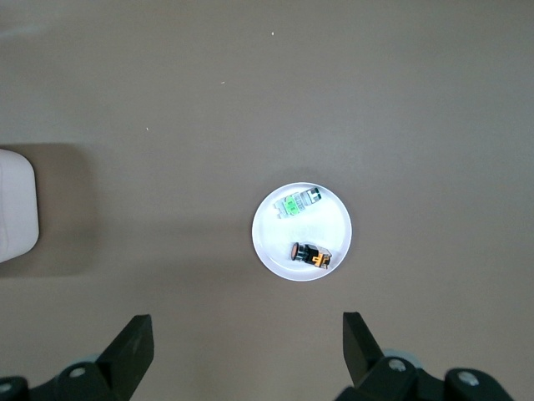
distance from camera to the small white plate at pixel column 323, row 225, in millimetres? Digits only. 612
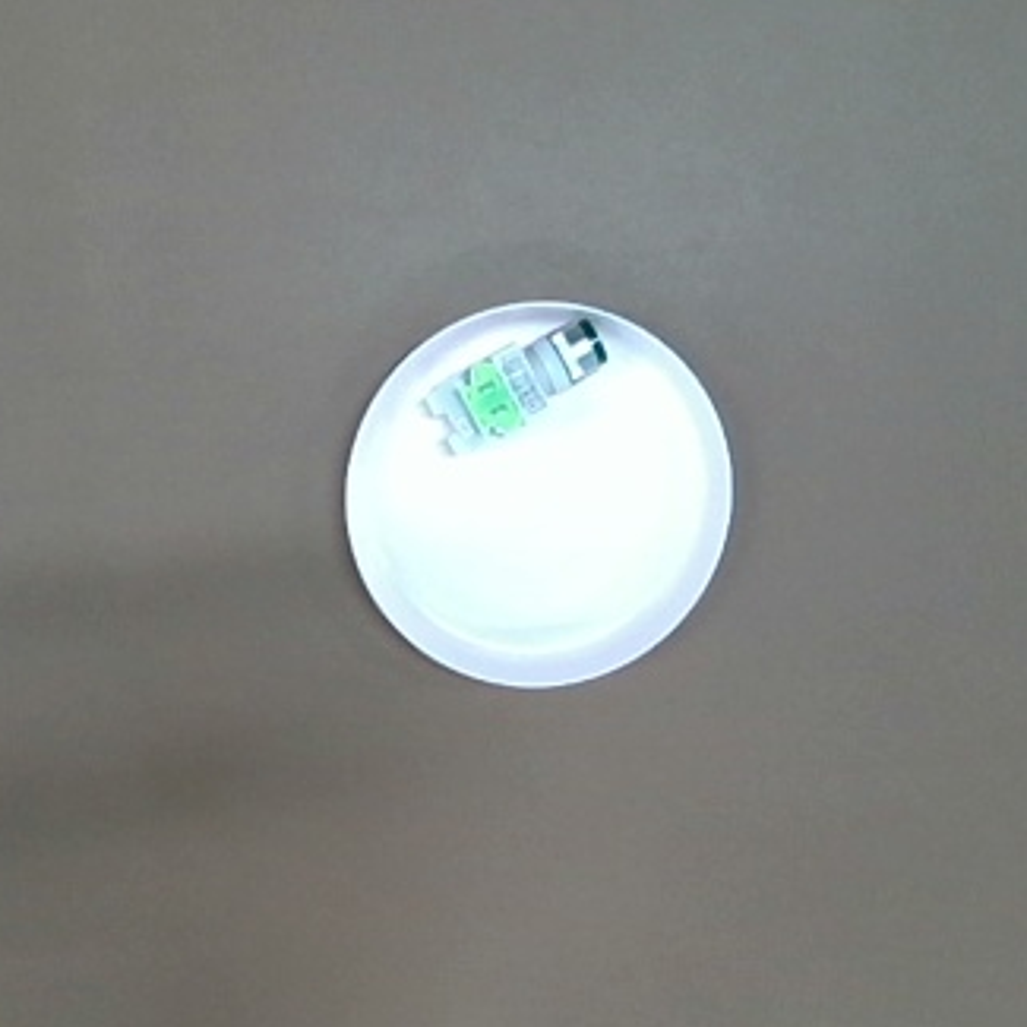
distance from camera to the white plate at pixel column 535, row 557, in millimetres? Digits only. 605
